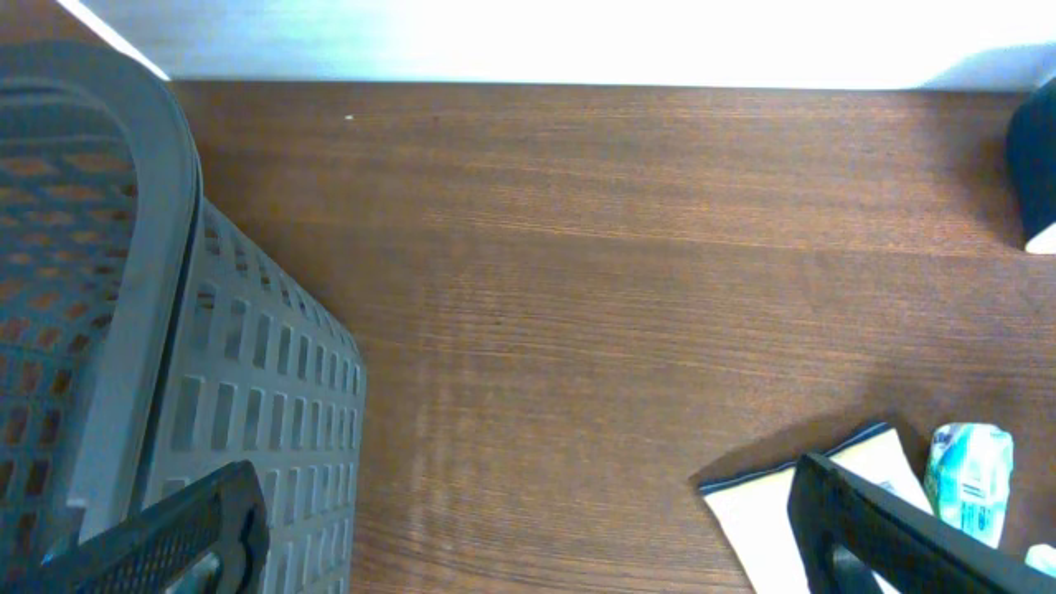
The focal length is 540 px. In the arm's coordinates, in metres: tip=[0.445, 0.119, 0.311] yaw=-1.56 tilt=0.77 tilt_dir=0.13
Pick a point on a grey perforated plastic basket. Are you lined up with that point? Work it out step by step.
Grey perforated plastic basket: pixel (182, 365)
Where the gripper would land if lowered straight down: (577, 471)
Offset right in the image ≈ -0.132 m
Offset up in the image ≈ 0.037 m
Image right, in the arm's axes = (cos(yaw), sin(yaw)) = (cos(-1.56), sin(-1.56)) = (0.011, -1.000)
Image up, in the arm's axes = (-sin(yaw), cos(yaw)) = (1.000, 0.011)
Move = offset right × image right + offset up × image up = -0.132 × (0.011, -1.000) + 0.037 × (1.000, 0.011) = (0.036, 0.132) m
New position = tip + move = (0.445, 0.119) + (0.036, 0.132) = (0.481, 0.251) m
Distance to move = √(0.036² + 0.132²) = 0.137 m
Lined up (within 0.02 m)? 0.137 ≥ 0.02, so no
